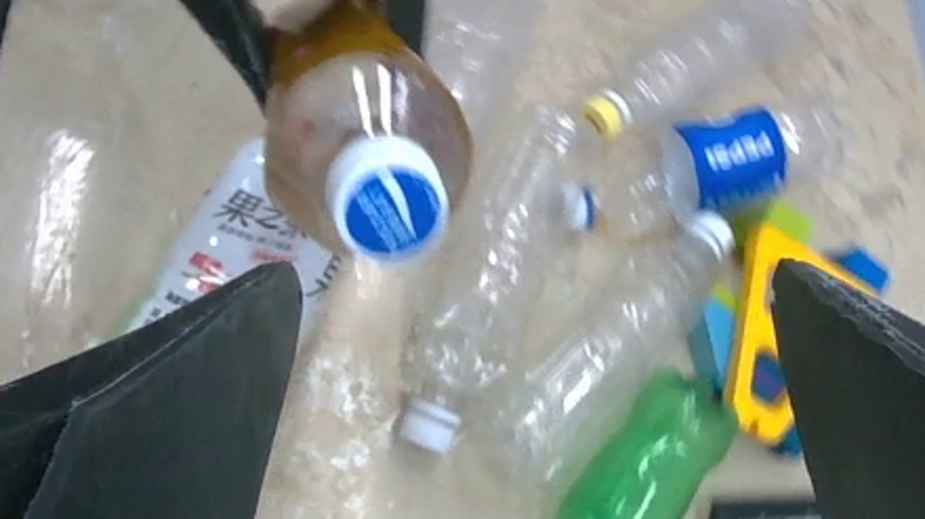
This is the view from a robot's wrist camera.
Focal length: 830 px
Question: In which direction, rightward or leftward from the camera, would a sideways sweep of the white cap seen at (427, 427) bring it into contact with the Pepsi bottle seen at (734, 156)?
Answer: rightward

Question: Reading the image line by line, starting at the top like a page of text, which of the green bottle seen at (648, 486) or the Pepsi bottle seen at (734, 156) comes earlier?
Answer: the Pepsi bottle

Question: Where, left or right, would the green bottle seen at (648, 486) be in a left-right mirrored copy of the picture?
Answer: left

Question: When a scanner sweeps this picture from top to bottom, does it reach the Pepsi bottle seen at (734, 156) earlier than the white cap seen at (427, 427)?
Answer: yes

Question: Would the Pepsi bottle seen at (734, 156) get closer to the centre if the camera's view shifted right?
Answer: yes

